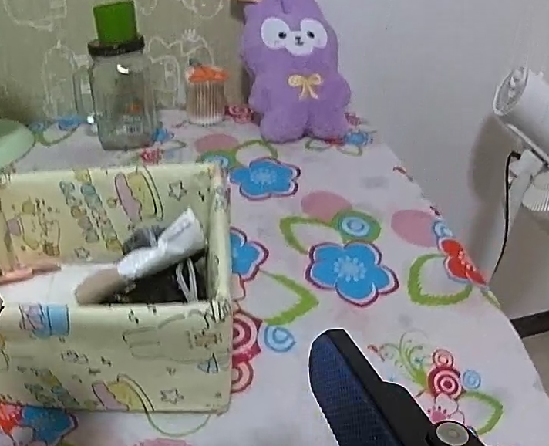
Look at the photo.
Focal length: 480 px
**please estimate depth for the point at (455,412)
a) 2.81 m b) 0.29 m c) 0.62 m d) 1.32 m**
b)

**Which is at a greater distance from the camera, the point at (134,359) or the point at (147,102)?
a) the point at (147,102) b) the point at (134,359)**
a)

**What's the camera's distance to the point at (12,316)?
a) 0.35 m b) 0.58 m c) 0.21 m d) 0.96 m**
c)

